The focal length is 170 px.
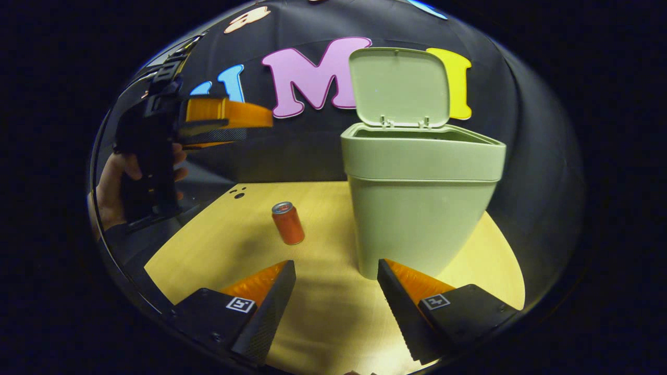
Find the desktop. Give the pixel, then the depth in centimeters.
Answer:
[219, 244], 42.8 centimeters

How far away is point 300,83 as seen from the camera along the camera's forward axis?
39.9cm

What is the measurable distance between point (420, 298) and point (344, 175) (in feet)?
2.000

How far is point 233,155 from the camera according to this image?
0.657m

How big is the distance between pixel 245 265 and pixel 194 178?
741 millimetres

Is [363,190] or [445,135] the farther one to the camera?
[445,135]

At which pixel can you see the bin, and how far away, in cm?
[419, 208], 15.8 cm

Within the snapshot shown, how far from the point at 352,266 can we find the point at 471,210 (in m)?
0.272

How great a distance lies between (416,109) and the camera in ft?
0.822

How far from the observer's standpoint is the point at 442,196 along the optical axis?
5.61 inches

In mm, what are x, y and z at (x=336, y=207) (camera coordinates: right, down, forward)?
(8, 55, 549)

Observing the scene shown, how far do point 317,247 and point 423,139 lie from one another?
0.368 m

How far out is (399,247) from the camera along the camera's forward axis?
0.664ft

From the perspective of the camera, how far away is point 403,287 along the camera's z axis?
0.088 metres

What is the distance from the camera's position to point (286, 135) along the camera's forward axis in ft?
1.812

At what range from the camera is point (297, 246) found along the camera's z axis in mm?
409

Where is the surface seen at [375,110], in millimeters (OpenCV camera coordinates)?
(80, -177, 273)

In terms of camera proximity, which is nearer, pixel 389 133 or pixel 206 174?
pixel 389 133

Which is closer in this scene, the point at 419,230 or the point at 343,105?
the point at 419,230

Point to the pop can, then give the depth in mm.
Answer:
(288, 223), 380 mm
